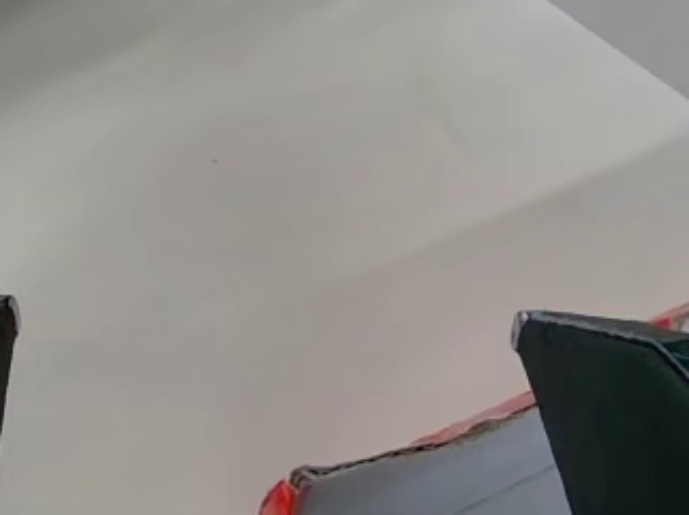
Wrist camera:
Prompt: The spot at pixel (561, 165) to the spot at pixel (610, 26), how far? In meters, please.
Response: 0.081m

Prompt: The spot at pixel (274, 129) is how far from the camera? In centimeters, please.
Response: 28.2cm

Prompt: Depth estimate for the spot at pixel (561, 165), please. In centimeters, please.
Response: 28.5cm

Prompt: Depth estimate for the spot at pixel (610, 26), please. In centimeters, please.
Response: 33.5cm

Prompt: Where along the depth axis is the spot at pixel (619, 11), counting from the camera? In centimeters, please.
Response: 34.1cm

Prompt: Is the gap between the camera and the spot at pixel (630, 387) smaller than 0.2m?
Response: yes

